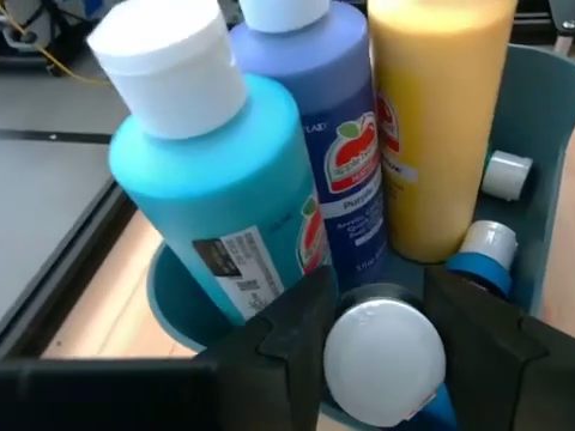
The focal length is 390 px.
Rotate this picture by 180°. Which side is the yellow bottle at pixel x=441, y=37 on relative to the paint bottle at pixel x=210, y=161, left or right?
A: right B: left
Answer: B
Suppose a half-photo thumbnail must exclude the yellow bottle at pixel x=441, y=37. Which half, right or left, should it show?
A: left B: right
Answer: A
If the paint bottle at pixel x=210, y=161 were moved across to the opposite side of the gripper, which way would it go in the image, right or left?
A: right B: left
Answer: A
